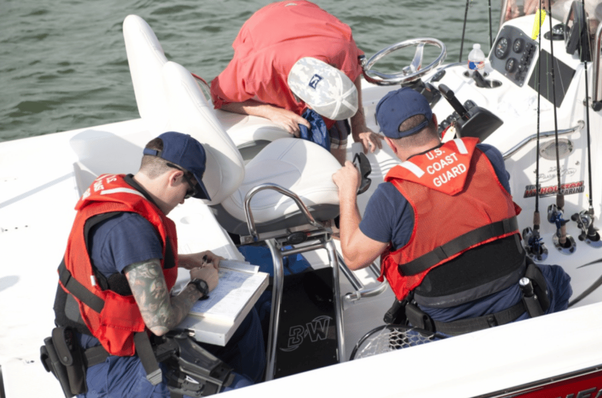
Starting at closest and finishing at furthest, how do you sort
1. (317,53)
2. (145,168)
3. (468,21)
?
(145,168)
(317,53)
(468,21)

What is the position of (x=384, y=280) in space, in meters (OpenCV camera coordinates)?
(0.32, 0.31, 2.29)

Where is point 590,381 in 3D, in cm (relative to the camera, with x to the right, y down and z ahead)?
(78, 49, 160)

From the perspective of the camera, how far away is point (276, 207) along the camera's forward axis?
7.45 ft

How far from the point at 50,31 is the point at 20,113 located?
163 centimetres

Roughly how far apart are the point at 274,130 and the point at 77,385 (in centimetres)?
145

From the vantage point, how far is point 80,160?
9.14 feet

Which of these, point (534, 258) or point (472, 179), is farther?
point (534, 258)

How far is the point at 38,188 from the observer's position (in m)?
2.62

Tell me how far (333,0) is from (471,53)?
439 centimetres

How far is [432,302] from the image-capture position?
1855 millimetres

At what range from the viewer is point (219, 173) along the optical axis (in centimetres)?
207

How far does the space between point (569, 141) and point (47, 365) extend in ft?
7.92

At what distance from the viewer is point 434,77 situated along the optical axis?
341 centimetres

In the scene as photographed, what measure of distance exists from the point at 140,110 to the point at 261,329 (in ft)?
4.48

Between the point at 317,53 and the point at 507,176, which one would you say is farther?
the point at 317,53

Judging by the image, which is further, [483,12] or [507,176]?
[483,12]

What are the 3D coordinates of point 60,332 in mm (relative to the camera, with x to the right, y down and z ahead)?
(-708, 393, 1739)

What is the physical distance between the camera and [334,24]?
2.75 metres

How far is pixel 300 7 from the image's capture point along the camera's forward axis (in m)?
2.82

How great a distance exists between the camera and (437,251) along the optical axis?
5.76 ft

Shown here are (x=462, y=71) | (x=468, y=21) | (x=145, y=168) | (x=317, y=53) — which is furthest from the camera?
(x=468, y=21)

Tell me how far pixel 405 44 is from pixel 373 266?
1.13m
